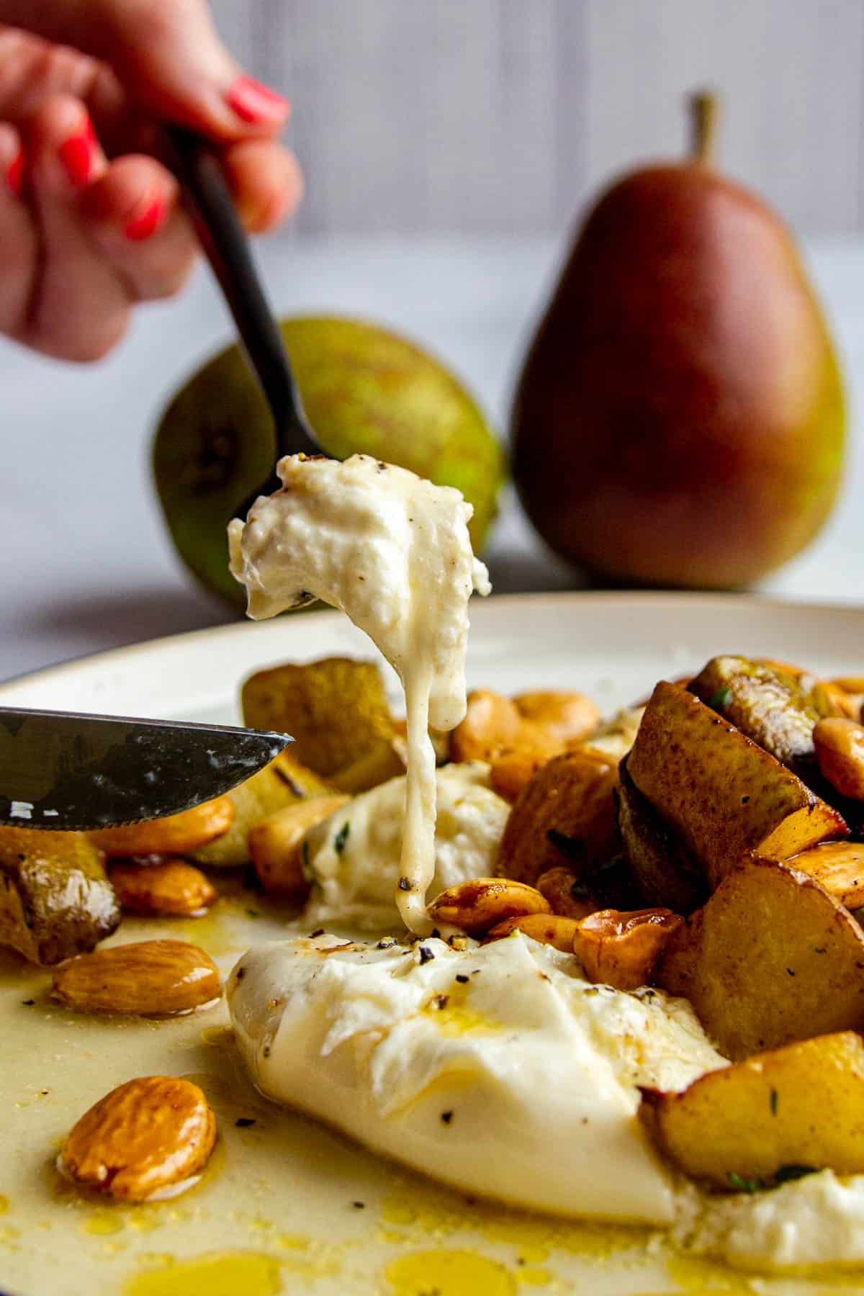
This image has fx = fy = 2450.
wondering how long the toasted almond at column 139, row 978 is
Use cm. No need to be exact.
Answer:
2 cm
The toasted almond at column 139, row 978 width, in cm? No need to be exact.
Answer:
1 cm
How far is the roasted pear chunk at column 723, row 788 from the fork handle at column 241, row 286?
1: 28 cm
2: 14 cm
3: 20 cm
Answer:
2: 14 cm
